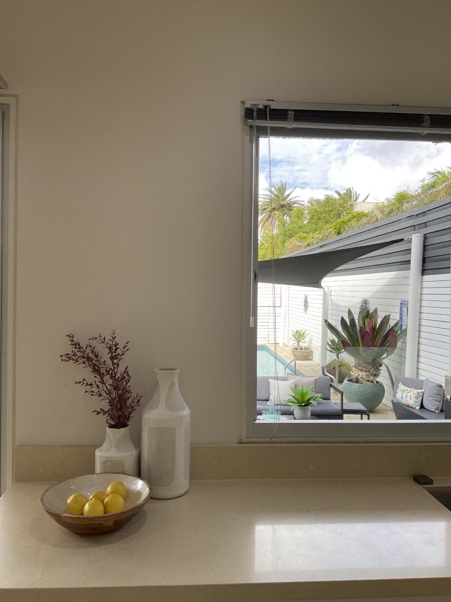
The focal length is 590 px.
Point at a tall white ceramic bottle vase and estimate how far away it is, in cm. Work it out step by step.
Pixel: (166, 437)
Opposite edges: (166, 368), (166, 499)
Size in pixels = 499 − 368 = 131 px
Actual size ≈ 35.9 cm
Distance = focal length × actual size ÷ size in pixels = 590 × 35.9 ÷ 131 = 161.7 cm
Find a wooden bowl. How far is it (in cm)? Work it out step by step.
Pixel: (87, 488)
Opposite edges: (43, 507), (150, 495)
Size in pixels = √((150 − 43)² + (507 − 495)²) = 108 px
Actual size ≈ 27.4 cm
Distance = focal length × actual size ÷ size in pixels = 590 × 27.4 ÷ 108 = 149.7 cm
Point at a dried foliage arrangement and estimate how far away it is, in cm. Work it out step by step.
Pixel: (105, 377)
Opposite edges: (88, 339), (127, 425)
Size in pixels = √((127 − 88)² + (425 − 339)²) = 94 px
Actual size ≈ 27.3 cm
Distance = focal length × actual size ÷ size in pixels = 590 × 27.3 ÷ 94 = 171.4 cm
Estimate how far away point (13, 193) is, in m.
1.732
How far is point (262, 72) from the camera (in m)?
1.773
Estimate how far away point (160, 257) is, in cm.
176.3
